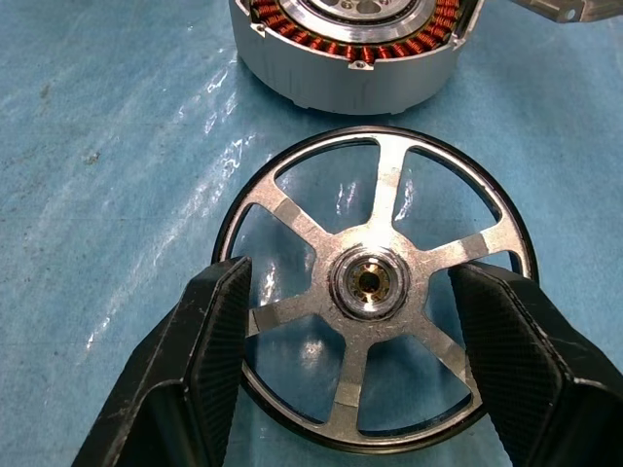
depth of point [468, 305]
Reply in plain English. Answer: Depth: 9.1 centimetres.
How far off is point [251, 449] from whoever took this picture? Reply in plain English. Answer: 10.1 centimetres or so.
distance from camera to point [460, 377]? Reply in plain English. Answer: It's about 9.2 centimetres away.
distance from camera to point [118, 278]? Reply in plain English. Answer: Somewhere near 11.8 centimetres.
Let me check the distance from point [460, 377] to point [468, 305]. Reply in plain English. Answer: Close to 1.7 centimetres.
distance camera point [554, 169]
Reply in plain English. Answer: Roughly 14.5 centimetres from the viewpoint.
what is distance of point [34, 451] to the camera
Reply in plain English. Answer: Estimated at 9.9 centimetres.
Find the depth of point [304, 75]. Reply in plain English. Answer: Around 12.8 centimetres.
